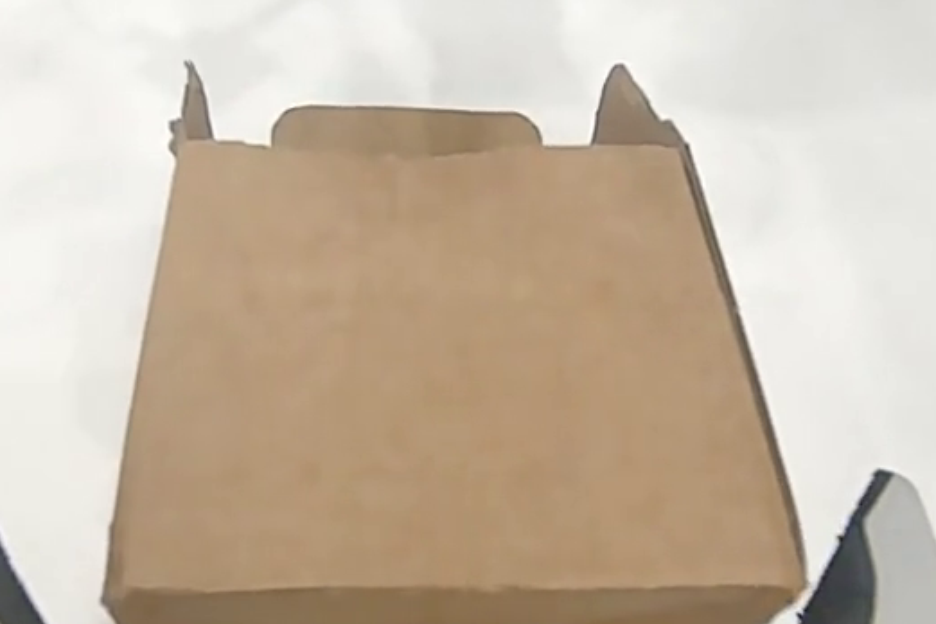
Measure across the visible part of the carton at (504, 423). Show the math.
Actual span ≈ 7.9 cm
Edge pixels: (126, 442), (768, 411)
Span in pixels = sqrt((768 - 126)^2 + (442 - 411)^2) = 643 px
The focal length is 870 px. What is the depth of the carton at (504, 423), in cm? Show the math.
Distance from the camera = focal length * actual span / span in pixels = 870 * 7.9 / 643 = 10.7 cm
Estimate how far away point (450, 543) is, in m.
0.10
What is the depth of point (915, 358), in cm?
22.1
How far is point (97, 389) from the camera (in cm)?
20.9
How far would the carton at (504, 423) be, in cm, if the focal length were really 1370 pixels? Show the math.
Distance from the camera = focal length * actual span / span in pixels = 1370 * 7.9 / 643 = 16.8 cm
